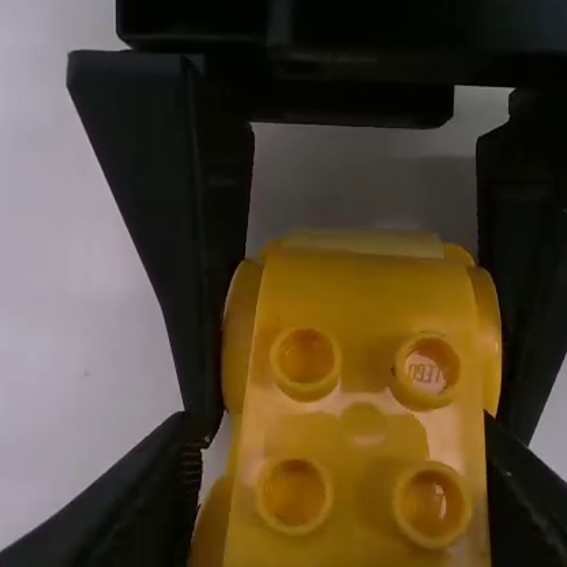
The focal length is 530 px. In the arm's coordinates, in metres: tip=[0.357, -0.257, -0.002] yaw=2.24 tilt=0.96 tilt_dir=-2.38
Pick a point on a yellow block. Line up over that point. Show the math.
Yellow block: at (368, 425)
Going straight down, the gripper lands at: (325, 438)
Error right in the image ≈ 0.010 m
Error up in the image ≈ -0.002 m
Image right, in the arm's axes = (cos(yaw), sin(yaw)) = (cos(2.24), sin(2.24)) = (-0.620, 0.784)
Image up, in the arm's axes = (-sin(yaw), cos(yaw)) = (-0.784, -0.620)
Move = error right × image right + error up × image up = 0.010 × (-0.620, 0.784) + (-0.002) × (-0.784, -0.620) = (-0.005, 0.009) m
New position = tip + move = (0.357, -0.257) + (-0.005, 0.009) = (0.352, -0.248) m
Length of the move = √((-0.005)² + 0.009²) = 0.010 m
Lined up already (within 0.02 m)? 0.010 < 0.02, so yes
